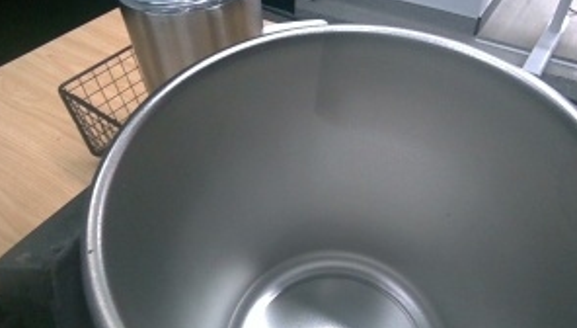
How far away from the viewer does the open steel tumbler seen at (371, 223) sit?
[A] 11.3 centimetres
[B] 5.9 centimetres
A
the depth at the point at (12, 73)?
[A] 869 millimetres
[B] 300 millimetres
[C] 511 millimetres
C
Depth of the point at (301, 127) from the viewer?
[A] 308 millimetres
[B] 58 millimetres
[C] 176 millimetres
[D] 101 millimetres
D
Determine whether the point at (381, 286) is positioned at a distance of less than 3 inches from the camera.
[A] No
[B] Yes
A
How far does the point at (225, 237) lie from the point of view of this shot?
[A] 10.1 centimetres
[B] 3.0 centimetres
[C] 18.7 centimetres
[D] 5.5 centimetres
A
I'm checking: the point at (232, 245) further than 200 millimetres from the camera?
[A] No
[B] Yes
A
